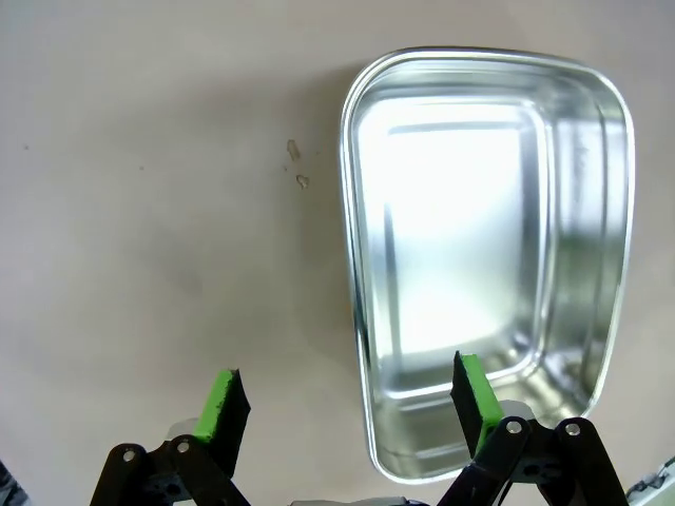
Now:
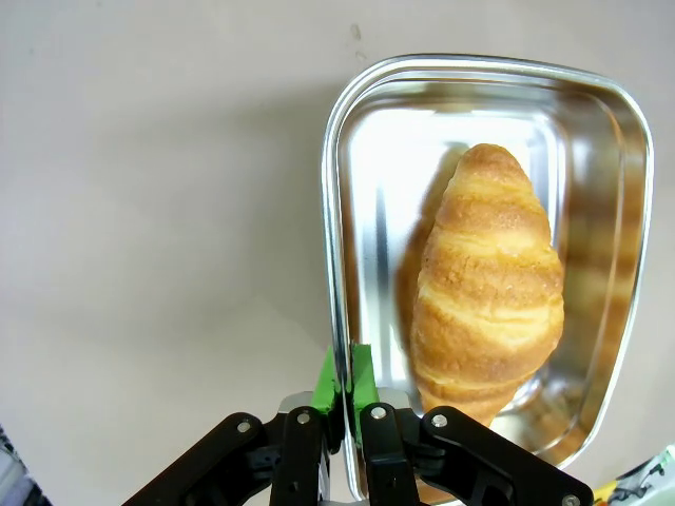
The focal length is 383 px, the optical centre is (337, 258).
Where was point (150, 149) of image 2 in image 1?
[111, 299]
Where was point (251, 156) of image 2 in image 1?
[208, 300]
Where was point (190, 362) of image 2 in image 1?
hidden
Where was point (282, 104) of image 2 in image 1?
[228, 245]
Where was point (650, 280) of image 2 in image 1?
[647, 328]
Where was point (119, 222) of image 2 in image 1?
[101, 364]
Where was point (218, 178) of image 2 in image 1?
[182, 323]
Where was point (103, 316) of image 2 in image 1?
[109, 437]
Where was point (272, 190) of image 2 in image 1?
[236, 329]
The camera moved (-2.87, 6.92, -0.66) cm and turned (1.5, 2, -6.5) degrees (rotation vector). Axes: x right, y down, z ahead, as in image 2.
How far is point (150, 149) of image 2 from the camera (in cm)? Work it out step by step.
Match in image 1: (111, 299)
Lens distortion: too large to triangulate
Estimated depth ≈ 17.7 cm
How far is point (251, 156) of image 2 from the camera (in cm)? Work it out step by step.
Match in image 1: (208, 300)
Lens distortion: small
Without the rotation = (208, 300) rotated by (-1.5, -2, 6.5) degrees = (188, 295)
Parallax in y = 295 - 156 = 139 px
Pixels from centre = 295 - 258 = 37 px
Depth = (focal length · move down - pixels from centre · move ahead) / parallax = (383 · 6.92 - 37 · (-0.66)) / 139 = (2650.36 - (-24.42)) / 139 = 2674.78 / 139 = 19.2 cm
